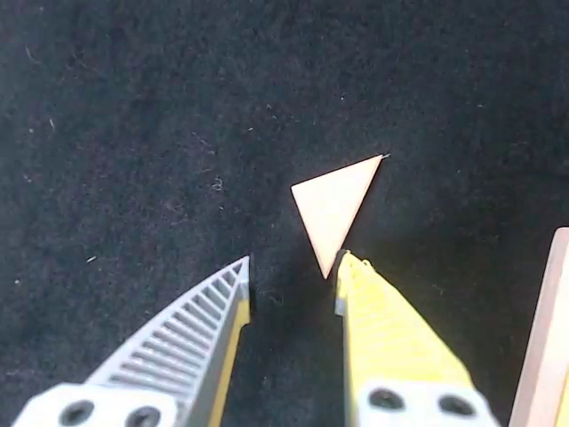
Between the spot at pixel (533,352) and the small pale triangle at (333,205), what's the distance, in cm? Number only. 9.0
How far is the spot at pixel (212,61) from me, looking through this camera, in cm? Number only. 15.8
How far does the camera sit from the spot at pixel (325,367), in cm? Number only. 15.0
I want to know how far the small pale triangle at (333,205) is from the camera. Give it in cm. Number only. 15.4
is the spot at pixel (262,88) further away than 30 cm from cam
Reply YES or NO. NO
